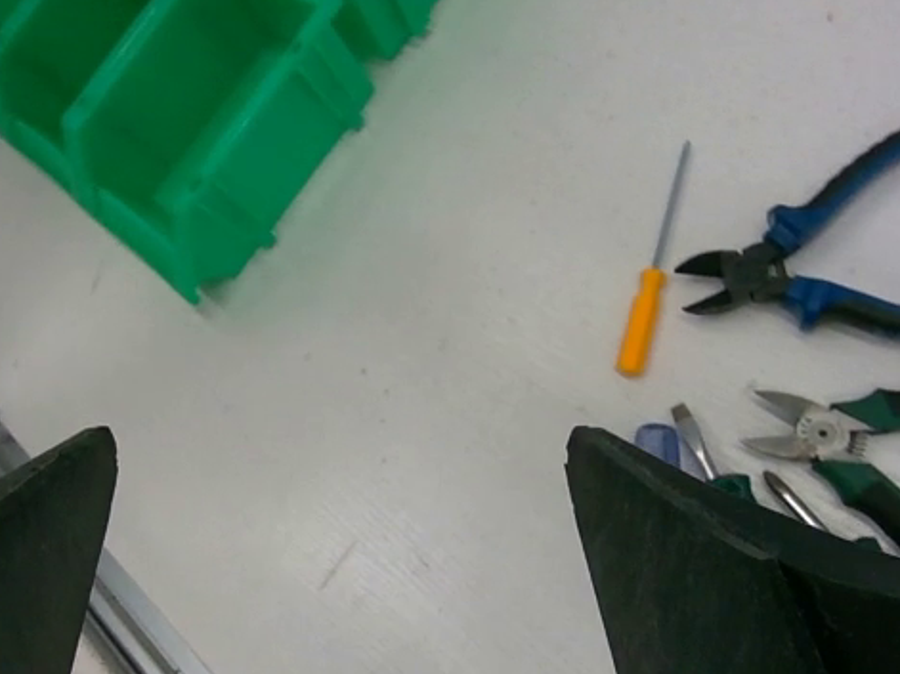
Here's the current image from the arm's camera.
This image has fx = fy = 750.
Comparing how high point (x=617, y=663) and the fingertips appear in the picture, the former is lower.
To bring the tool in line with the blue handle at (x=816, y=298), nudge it right.
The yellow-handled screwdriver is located 23.8cm from the end effector's fingertips.
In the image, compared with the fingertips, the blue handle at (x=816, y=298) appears higher.
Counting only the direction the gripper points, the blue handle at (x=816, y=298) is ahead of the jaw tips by 12.6cm.
